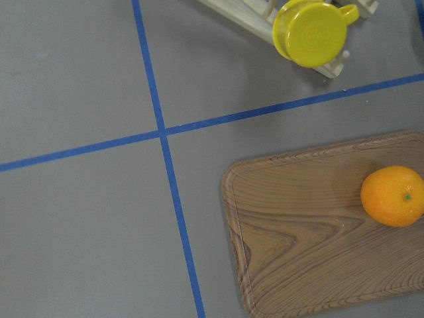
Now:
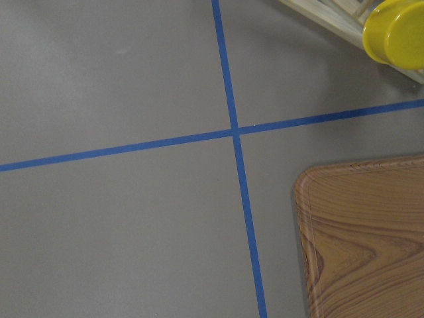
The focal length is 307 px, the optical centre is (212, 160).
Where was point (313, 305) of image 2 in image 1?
[244, 294]
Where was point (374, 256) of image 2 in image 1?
[295, 242]
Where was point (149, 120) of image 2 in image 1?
[74, 125]
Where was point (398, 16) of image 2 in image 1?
[296, 15]
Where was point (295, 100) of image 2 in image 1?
[217, 99]
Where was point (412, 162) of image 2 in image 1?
[325, 152]
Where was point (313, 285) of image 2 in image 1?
[243, 274]
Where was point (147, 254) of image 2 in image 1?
[81, 259]
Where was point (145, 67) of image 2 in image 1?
[66, 72]
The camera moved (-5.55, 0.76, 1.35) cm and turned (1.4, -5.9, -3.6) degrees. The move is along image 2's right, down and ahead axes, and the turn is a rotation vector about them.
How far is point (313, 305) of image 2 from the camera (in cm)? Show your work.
Same point in image 1: (244, 294)
Lens distortion: small
With the camera's turn undone = (244, 294) rotated by (-1.4, 5.9, 3.6) degrees = (268, 308)
Disparity in x = 268 - 313 = -45 px
Pixels from centre = 268 - 212 = 56 px
Depth = (focal length * move right - pixels from centre * move ahead) / disparity = (307 * (-5.55) - 56 * 1.35) / (-45) = (-1703.85 - 75.6) / (-45) = -1779.45 / (-45) = 39.5 cm
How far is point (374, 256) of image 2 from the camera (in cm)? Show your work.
Same point in image 1: (295, 242)
Lens distortion: small
With the camera's turn undone = (295, 242) rotated by (-1.4, 5.9, 3.6) degrees = (325, 259)
Disparity in x = 325 - 374 = -49 px
Pixels from centre = 325 - 212 = 113 px
Depth = (focal length * move right - pixels from centre * move ahead) / disparity = (307 * (-5.55) - 113 * 1.35) / (-49) = (-1703.85 - 152.55) / (-49) = -1856.4 / (-49) = 37.9 cm
